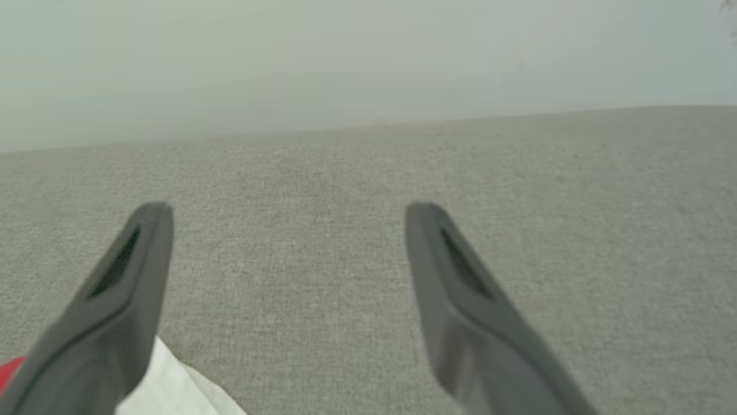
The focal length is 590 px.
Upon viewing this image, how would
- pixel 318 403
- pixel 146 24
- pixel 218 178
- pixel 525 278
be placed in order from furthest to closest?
pixel 146 24 > pixel 218 178 > pixel 525 278 > pixel 318 403

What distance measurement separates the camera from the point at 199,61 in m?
0.62

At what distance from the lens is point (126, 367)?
80 mm

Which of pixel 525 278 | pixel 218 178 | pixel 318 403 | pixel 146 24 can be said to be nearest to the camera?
pixel 318 403

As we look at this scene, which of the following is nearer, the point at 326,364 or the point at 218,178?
the point at 326,364

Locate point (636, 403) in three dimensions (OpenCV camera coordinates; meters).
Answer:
(0.110, 0.081, 0.262)

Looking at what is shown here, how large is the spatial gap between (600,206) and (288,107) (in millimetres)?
381

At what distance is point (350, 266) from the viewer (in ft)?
1.07

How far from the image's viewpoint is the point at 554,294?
310 millimetres

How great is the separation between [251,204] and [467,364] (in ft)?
1.03

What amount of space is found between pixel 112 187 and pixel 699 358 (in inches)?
14.50

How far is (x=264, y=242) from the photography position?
34.6 centimetres

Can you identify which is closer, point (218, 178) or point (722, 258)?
point (722, 258)

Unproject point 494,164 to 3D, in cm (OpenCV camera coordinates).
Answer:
(8.4, -2.9, 41.1)

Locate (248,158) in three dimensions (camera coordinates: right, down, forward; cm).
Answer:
(-9.2, -3.8, 44.0)

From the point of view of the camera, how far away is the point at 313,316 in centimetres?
29.9

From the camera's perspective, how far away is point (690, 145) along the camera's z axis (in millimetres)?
429

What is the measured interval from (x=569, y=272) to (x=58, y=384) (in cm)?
29.2

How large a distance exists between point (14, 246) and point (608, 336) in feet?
1.14

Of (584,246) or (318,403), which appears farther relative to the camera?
(584,246)

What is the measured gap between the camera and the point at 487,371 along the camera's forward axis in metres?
0.08

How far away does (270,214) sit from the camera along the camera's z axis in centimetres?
37.1

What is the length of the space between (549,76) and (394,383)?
18.34 inches
